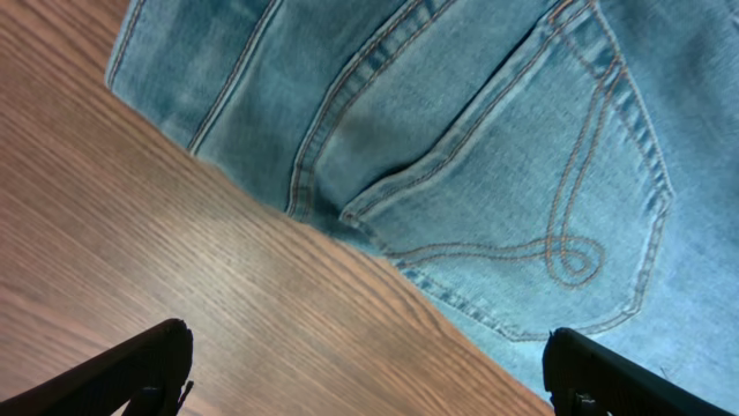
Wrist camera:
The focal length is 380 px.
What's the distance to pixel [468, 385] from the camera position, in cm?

Roughly 25.8 centimeters.

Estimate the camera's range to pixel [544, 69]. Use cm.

Looks like 19.3 centimeters.

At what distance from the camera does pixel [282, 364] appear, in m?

0.248 meters or so.

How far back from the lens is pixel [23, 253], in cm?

21.7 centimeters, roughly.

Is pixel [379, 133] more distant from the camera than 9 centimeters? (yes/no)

yes

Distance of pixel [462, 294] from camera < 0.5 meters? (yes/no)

yes

